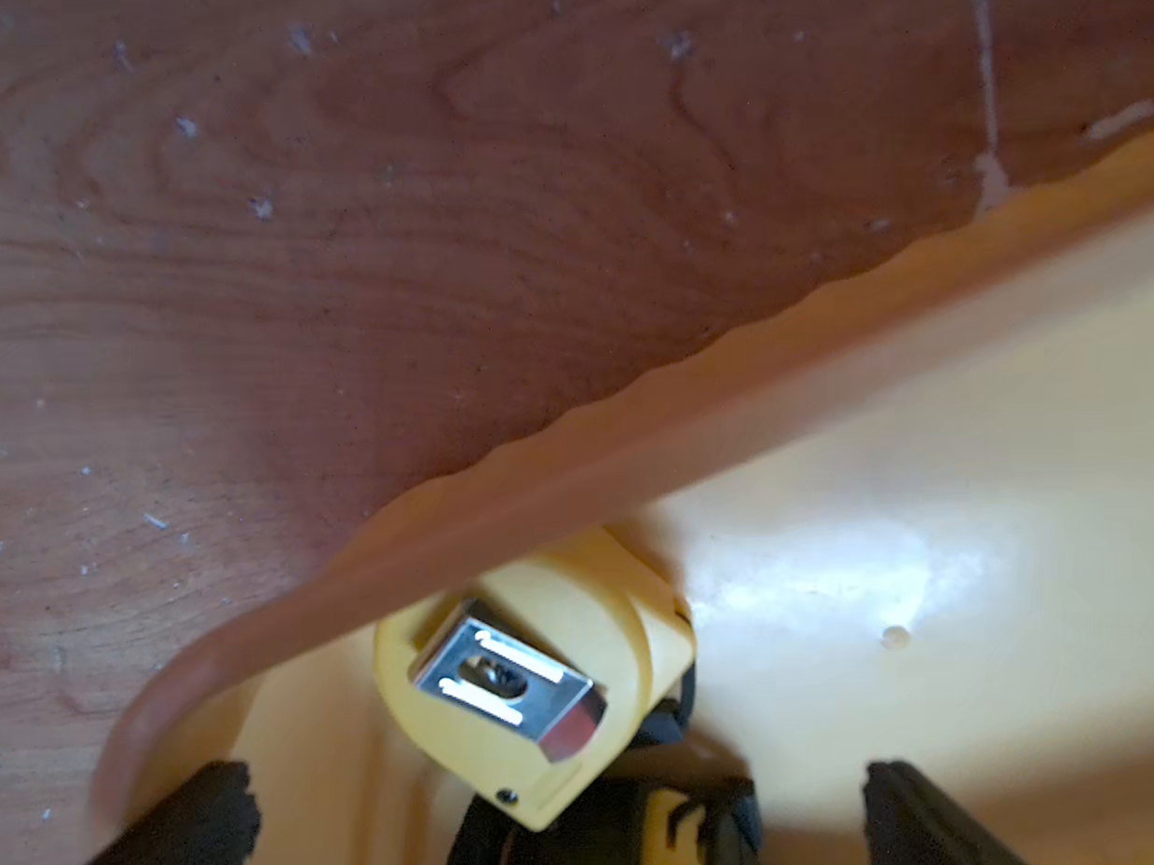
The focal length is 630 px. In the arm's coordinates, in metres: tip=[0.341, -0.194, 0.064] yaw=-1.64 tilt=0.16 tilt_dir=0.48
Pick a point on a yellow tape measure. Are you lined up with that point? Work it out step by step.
Yellow tape measure: at (535, 681)
Going straight down, the gripper lands at: (552, 694)
Gap right in the image: about -0.003 m
Gap up in the image: about 0.002 m
Image right, in the arm's axes = (cos(yaw), sin(yaw)) = (cos(-1.64), sin(-1.64)) = (-0.069, -0.998)
Image up, in the arm's axes = (-sin(yaw), cos(yaw)) = (0.998, -0.069)
Move = gap right * image right + gap up * image up = -0.003 * (-0.069, -0.998) + 0.002 * (0.998, -0.069) = (0.002, 0.003) m
New position = tip + move = (0.341, -0.194) + (0.002, 0.003) = (0.343, -0.191) m
Length of the move = sqrt(0.002^2 + 0.003^2) = 0.004 m
Lined up (within 0.02 m)? 0.004 < 0.02, so yes
